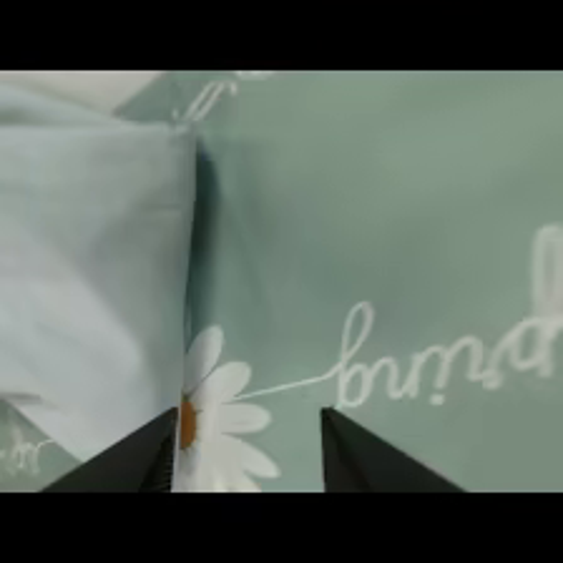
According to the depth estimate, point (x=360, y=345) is 21.4 cm from the camera.
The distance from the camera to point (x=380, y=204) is 19.7 cm.
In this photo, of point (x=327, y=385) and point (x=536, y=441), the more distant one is point (x=327, y=385).
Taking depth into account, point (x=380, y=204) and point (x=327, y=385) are 7.3 cm apart.
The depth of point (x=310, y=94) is 20.0 cm.
